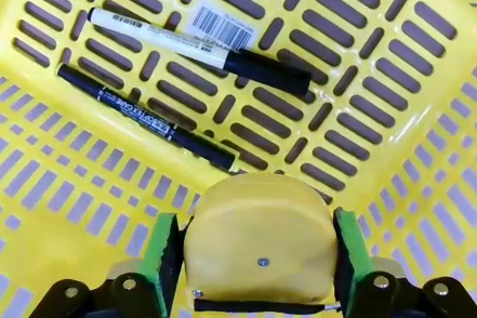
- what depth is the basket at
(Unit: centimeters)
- 20.9 centimeters
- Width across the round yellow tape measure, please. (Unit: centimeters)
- 4.9 centimeters
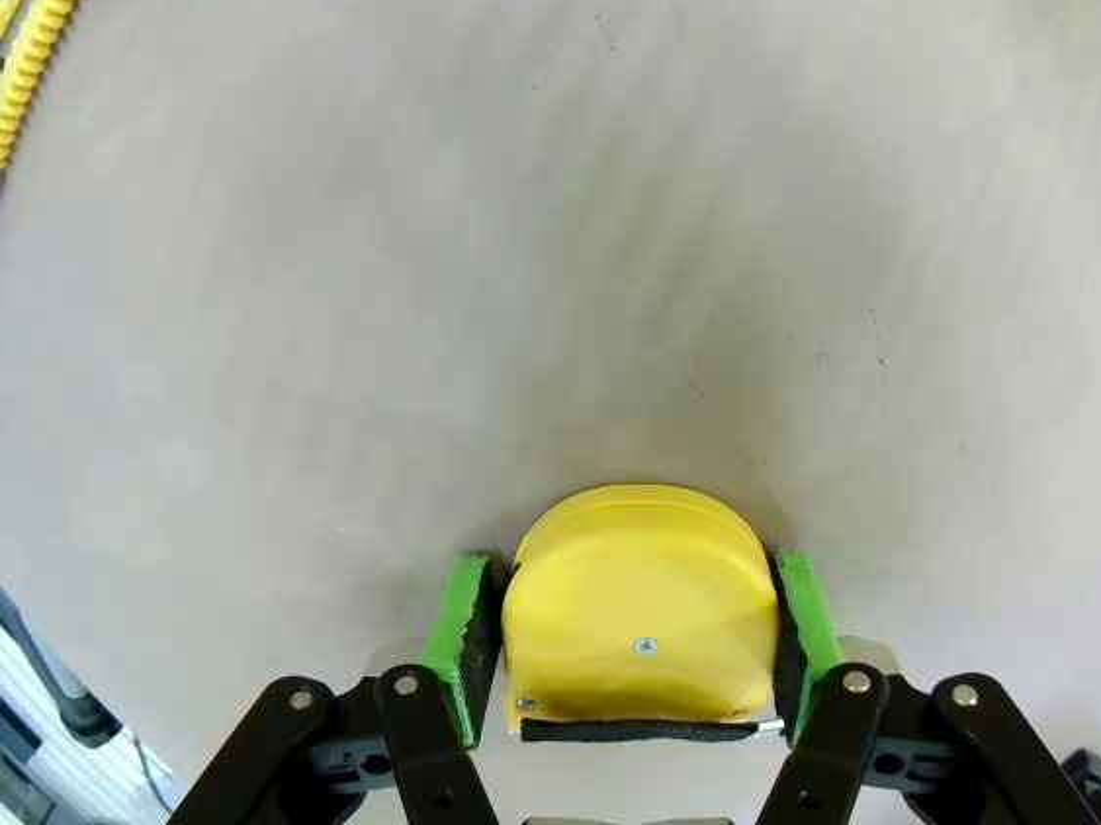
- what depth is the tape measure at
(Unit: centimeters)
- 12.1 centimeters
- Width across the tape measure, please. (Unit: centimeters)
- 4.9 centimeters
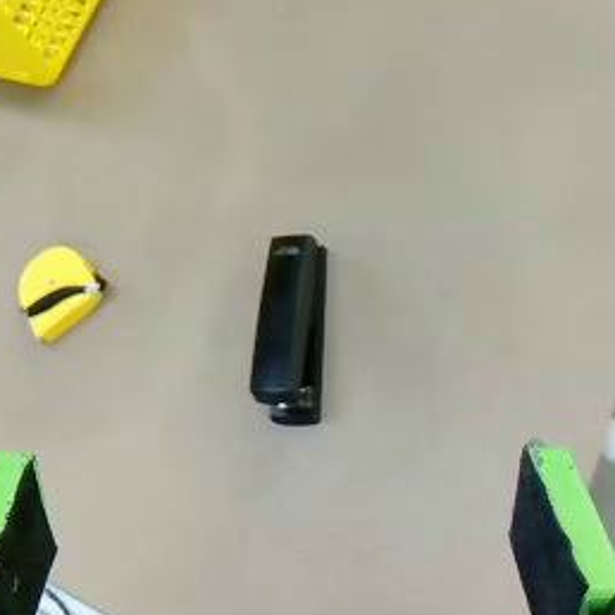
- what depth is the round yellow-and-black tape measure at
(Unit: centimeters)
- 61.3 centimeters
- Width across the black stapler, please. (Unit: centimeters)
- 4.1 centimeters
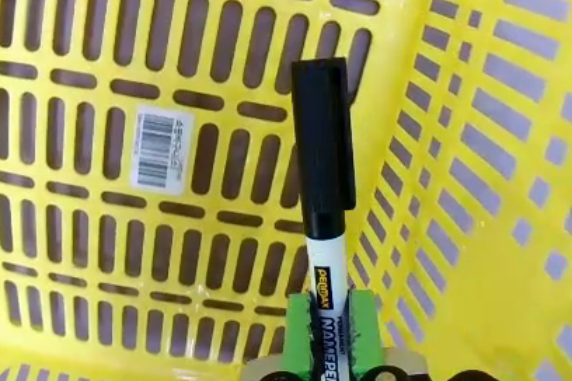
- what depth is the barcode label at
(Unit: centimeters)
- 21.6 centimeters
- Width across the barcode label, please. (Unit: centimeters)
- 2.3 centimeters
